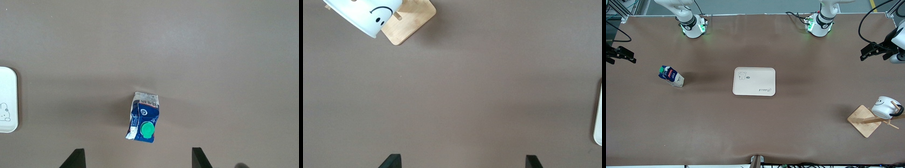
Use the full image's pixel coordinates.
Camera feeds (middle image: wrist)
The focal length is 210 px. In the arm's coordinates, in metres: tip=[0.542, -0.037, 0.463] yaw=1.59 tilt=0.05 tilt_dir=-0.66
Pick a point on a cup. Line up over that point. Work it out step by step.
Cup: at (363, 3)
Spot straight below the gripper: (478, 87)
Gap right in the picture ≈ -0.168 m
Gap up in the picture ≈ 0.173 m
Picture right, in the arm's axes = (cos(yaw), sin(yaw)) = (cos(1.59), sin(1.59)) = (-0.019, 1.000)
Picture up, in the arm's axes = (-sin(yaw), cos(yaw)) = (-1.000, -0.019)
Move = gap right × picture right + gap up × picture up = -0.168 × (-0.019, 1.000) + 0.173 × (-1.000, -0.019) = (-0.170, -0.171) m
Target = tip + move = (0.542, -0.037) + (-0.170, -0.171) = (0.372, -0.208) m
Length of the move = √((-0.170)² + (-0.171)²) = 0.241 m
Already lined up (within 0.02 m)? 0.241 ≥ 0.02, so no
